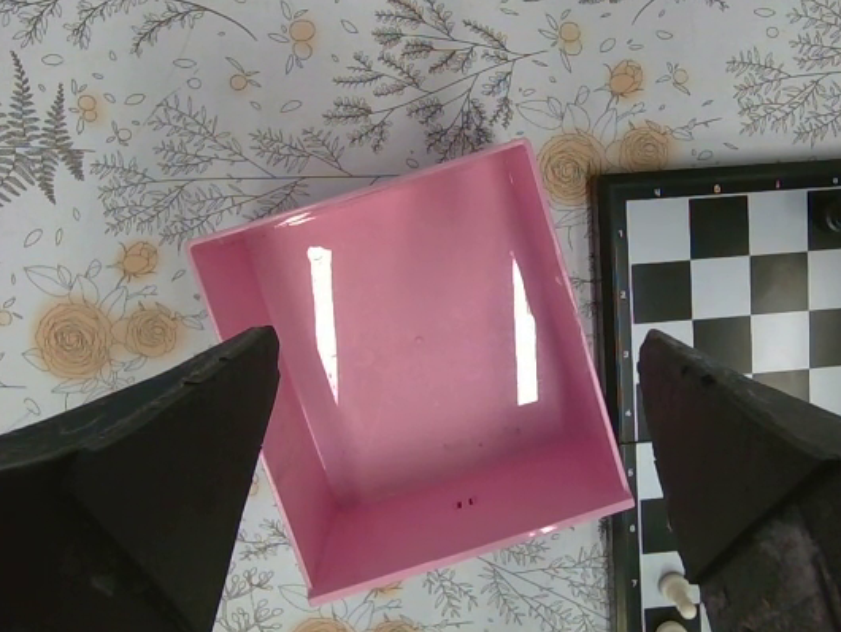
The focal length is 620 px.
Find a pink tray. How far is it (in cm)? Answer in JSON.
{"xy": [413, 385], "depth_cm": 33.3}
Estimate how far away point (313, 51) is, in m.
0.318
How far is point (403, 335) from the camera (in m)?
0.330
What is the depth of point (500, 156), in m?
0.320
